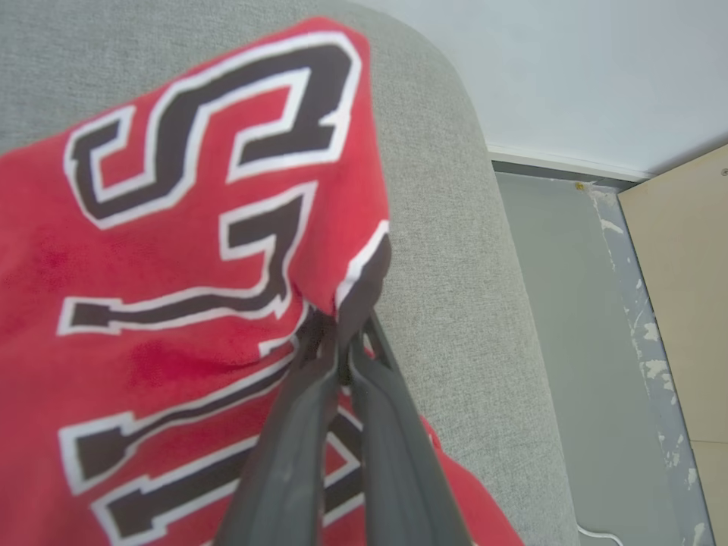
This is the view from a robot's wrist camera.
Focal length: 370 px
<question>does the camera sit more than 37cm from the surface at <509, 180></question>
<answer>Yes.</answer>
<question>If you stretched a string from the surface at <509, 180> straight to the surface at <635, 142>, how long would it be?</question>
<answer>19.7cm.</answer>
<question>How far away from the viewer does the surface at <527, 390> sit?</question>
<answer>19.7cm.</answer>
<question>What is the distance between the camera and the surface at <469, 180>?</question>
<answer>23.5cm.</answer>
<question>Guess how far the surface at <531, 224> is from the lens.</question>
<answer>68.6cm.</answer>
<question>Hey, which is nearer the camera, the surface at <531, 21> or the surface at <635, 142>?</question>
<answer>The surface at <531, 21>.</answer>
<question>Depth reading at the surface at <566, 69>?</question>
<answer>45.8cm.</answer>
